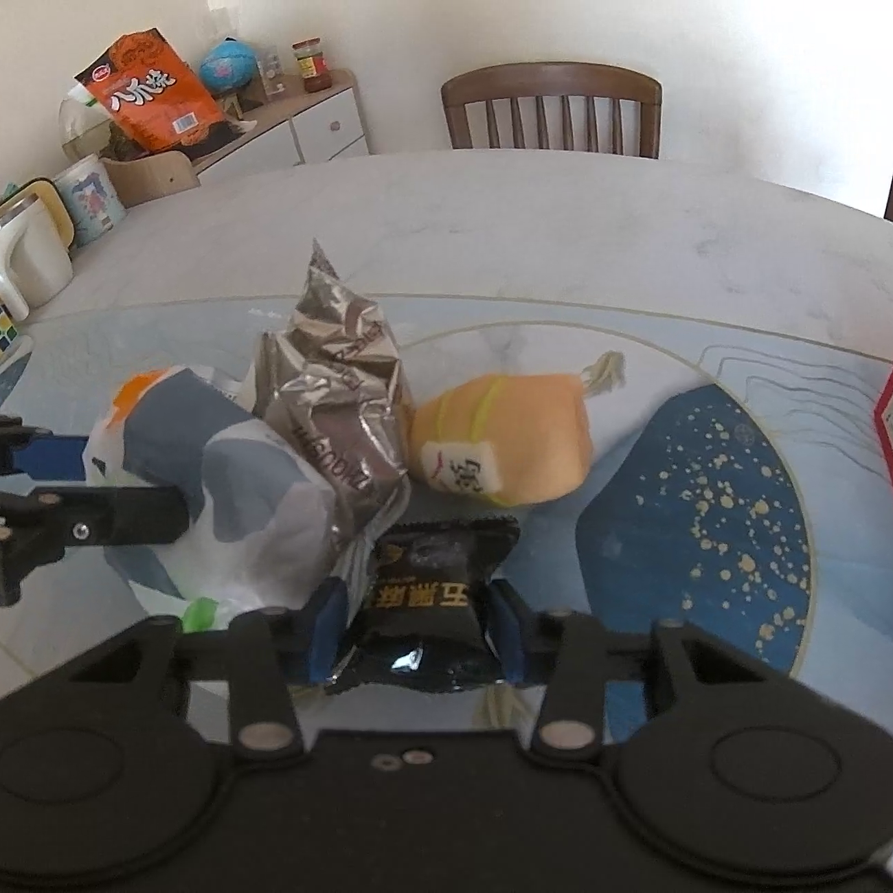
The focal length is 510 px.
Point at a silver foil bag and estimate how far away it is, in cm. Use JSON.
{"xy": [329, 376], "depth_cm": 13.7}
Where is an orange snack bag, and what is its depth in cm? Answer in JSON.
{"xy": [157, 100], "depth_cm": 55.4}
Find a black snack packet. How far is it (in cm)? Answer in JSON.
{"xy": [417, 630], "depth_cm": 12.9}
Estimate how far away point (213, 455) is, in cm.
14.0
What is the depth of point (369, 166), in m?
0.497
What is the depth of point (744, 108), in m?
0.712
